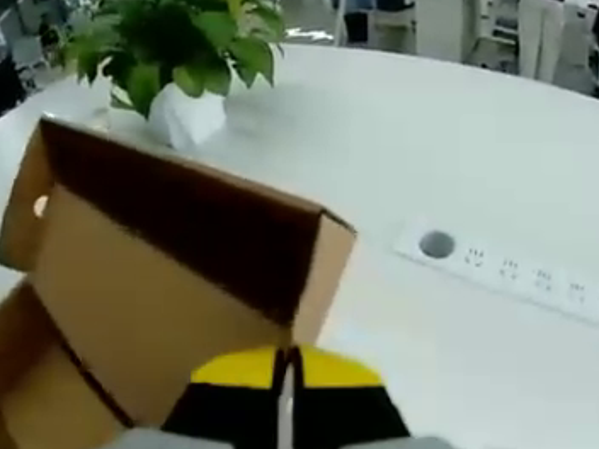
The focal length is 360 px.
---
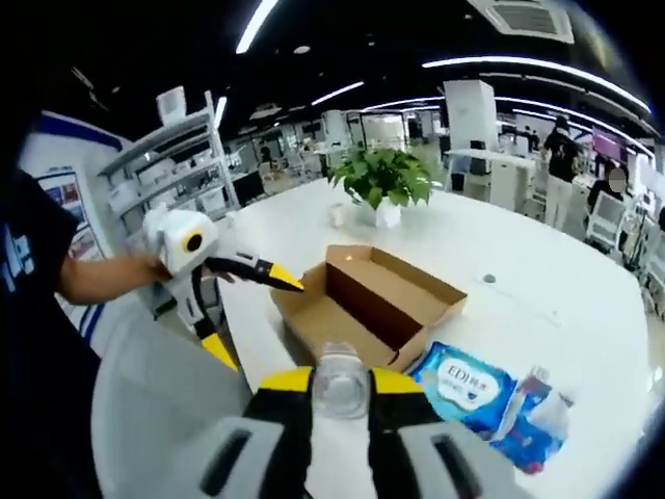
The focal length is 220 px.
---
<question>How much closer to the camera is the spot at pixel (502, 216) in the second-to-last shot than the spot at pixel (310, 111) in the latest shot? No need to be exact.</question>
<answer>4.93 meters</answer>
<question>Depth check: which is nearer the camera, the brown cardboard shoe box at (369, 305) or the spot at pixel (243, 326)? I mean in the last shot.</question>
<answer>the brown cardboard shoe box at (369, 305)</answer>
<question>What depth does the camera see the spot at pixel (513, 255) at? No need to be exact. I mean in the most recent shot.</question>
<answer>approx. 0.55 meters</answer>
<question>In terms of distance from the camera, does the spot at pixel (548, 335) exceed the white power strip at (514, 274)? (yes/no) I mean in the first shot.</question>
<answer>no</answer>
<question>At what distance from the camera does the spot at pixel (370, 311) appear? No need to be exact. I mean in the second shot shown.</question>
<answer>approx. 0.44 meters</answer>
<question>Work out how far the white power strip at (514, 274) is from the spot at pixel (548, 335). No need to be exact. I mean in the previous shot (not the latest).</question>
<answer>approx. 0.08 meters</answer>
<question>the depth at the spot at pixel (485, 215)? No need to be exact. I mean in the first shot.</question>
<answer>approx. 0.40 meters</answer>
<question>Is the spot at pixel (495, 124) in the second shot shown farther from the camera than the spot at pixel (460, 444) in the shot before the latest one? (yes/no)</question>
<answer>yes</answer>
